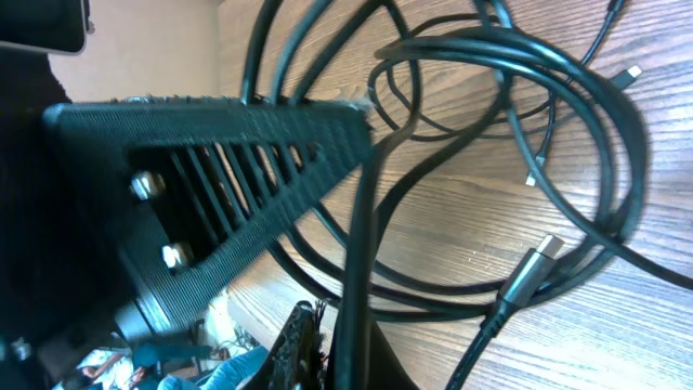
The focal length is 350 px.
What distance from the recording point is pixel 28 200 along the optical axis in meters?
0.081

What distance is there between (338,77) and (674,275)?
45.2cm

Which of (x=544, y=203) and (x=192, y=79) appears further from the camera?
(x=192, y=79)

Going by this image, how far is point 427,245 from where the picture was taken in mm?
442

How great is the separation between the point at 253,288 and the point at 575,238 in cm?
68.8

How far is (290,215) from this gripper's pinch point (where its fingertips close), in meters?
0.033

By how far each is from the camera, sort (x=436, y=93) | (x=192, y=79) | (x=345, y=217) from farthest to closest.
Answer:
(x=192, y=79) → (x=345, y=217) → (x=436, y=93)

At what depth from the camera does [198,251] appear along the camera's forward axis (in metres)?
0.102

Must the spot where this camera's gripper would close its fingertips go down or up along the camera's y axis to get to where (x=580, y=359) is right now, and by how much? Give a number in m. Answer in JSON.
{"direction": "down", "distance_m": 0.118}

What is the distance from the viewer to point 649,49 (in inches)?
10.61

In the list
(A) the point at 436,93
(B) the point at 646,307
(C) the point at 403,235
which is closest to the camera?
(B) the point at 646,307

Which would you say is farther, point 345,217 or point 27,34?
point 345,217

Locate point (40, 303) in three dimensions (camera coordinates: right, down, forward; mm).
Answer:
(-73, 27, 83)

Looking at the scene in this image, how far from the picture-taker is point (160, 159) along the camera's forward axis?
9.4 cm

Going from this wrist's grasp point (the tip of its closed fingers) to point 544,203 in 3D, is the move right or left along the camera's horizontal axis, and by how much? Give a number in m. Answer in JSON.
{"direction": "right", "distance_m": 0.192}

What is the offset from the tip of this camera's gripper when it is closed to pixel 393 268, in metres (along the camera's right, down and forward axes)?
(0.069, 0.069, 0.392)

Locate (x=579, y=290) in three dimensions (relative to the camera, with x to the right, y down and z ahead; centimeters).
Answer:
(21.5, 8.9, 31.7)

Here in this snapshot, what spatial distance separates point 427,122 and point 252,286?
0.598 meters

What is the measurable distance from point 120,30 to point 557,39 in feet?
2.660

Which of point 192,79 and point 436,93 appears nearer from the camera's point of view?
point 436,93

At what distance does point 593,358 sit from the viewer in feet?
1.027

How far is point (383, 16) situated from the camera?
46.5 centimetres

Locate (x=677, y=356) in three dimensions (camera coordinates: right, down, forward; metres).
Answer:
(0.259, 0.127, 0.272)

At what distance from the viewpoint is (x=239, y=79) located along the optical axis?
797 millimetres

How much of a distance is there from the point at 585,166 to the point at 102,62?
866 mm

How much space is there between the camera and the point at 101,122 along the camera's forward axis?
8.7cm

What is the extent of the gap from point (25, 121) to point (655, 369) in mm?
415
